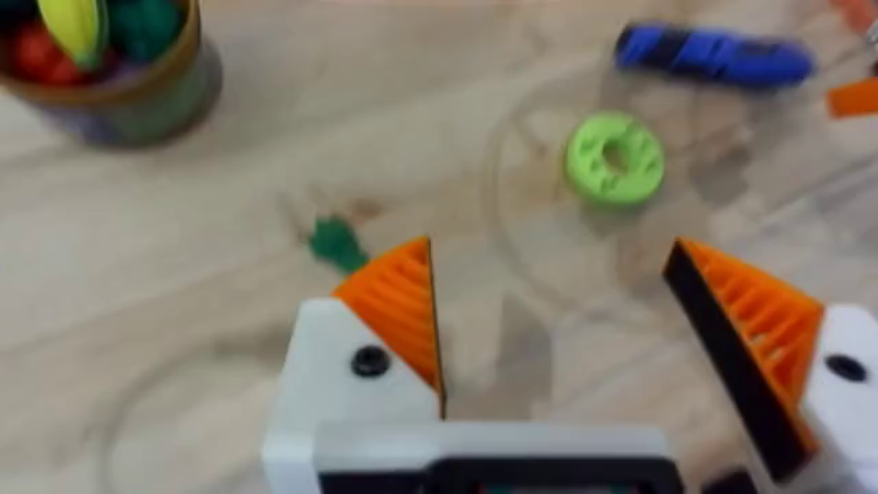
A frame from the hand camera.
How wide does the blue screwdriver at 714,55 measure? around 55 millimetres
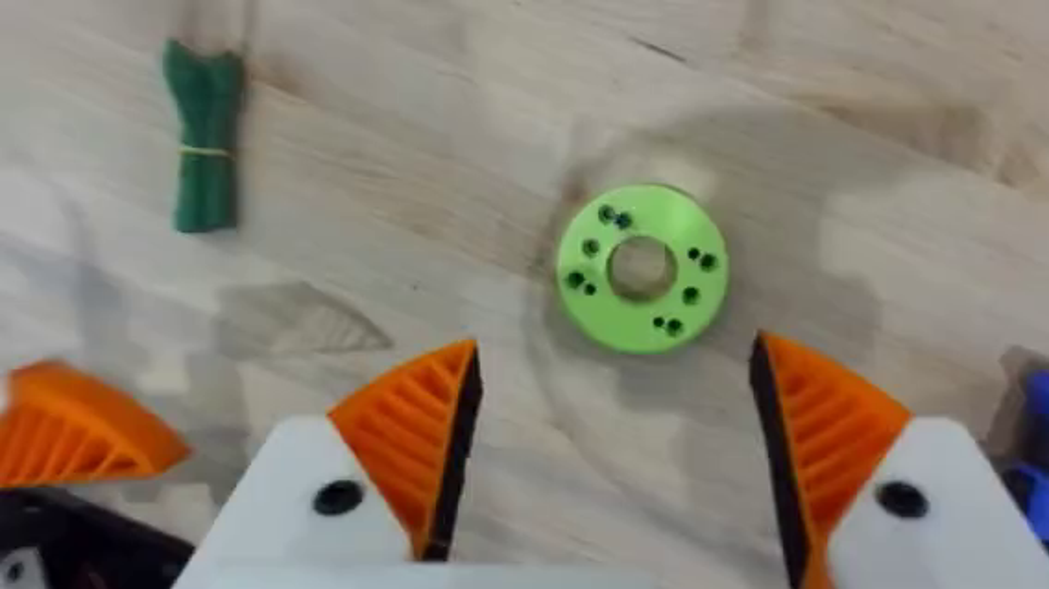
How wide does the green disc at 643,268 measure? around 89 millimetres
